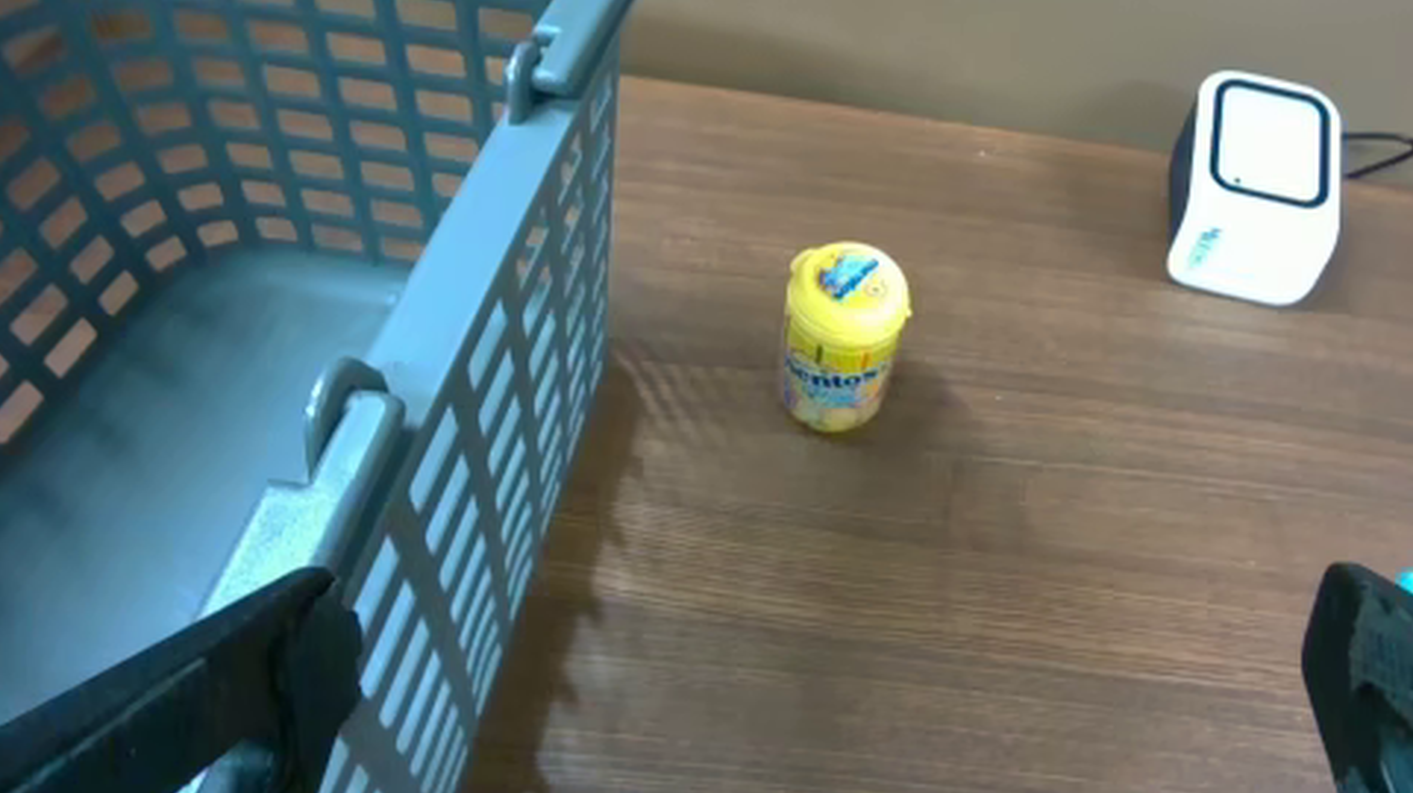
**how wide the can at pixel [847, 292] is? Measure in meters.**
Around 0.052 meters

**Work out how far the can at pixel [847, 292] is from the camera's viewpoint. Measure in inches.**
Around 17.1 inches

